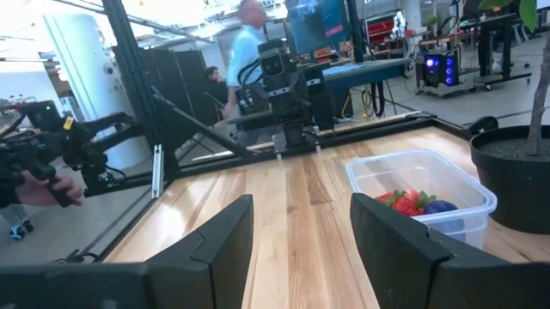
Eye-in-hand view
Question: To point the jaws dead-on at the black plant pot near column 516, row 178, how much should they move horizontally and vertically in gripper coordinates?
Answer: Right 0.250 m / down 0.072 m

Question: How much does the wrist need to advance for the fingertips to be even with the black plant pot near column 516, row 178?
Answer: 0.177 m

